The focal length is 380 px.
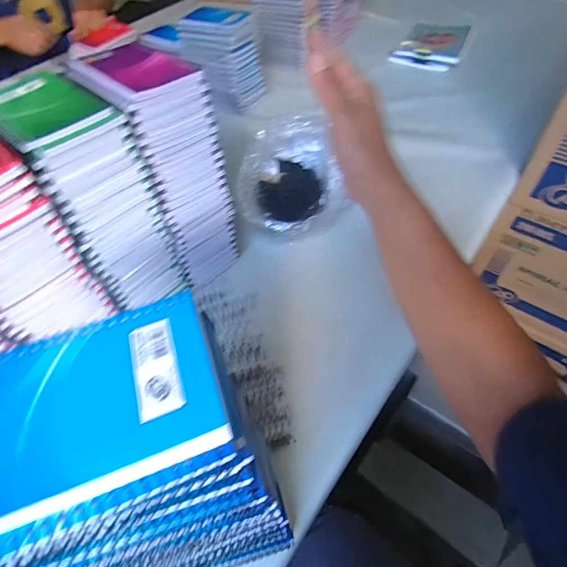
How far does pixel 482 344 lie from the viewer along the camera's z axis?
29.3 cm

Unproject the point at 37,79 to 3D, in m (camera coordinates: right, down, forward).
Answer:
(-0.248, -0.206, 0.381)

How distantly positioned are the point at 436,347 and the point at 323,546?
13.75 inches

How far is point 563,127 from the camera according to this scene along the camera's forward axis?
57.0cm

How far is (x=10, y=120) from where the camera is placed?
1.128 feet

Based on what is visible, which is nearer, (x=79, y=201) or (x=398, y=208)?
(x=398, y=208)

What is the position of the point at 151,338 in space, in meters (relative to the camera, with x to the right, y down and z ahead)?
(-0.066, 0.027, 0.188)

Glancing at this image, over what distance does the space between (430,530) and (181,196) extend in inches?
35.06

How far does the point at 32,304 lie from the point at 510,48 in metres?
1.360

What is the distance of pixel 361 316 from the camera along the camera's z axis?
0.553m

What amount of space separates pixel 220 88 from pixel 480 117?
3.022ft

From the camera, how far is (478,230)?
604 mm

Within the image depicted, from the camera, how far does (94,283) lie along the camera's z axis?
411mm

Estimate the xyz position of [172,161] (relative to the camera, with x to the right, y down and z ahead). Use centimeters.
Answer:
(-12.1, -13.4, 41.6)

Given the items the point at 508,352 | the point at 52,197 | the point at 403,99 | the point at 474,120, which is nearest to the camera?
the point at 508,352

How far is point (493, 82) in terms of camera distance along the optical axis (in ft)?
3.861

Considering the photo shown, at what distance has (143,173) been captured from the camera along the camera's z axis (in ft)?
1.279

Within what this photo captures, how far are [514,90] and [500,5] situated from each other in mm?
231

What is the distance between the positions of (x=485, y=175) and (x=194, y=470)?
25.77 inches

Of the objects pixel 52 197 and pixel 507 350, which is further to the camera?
pixel 52 197

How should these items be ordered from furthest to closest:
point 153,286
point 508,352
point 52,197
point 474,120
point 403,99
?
point 403,99 → point 474,120 → point 153,286 → point 52,197 → point 508,352

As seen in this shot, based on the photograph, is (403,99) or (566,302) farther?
(403,99)

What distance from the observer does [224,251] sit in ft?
1.824
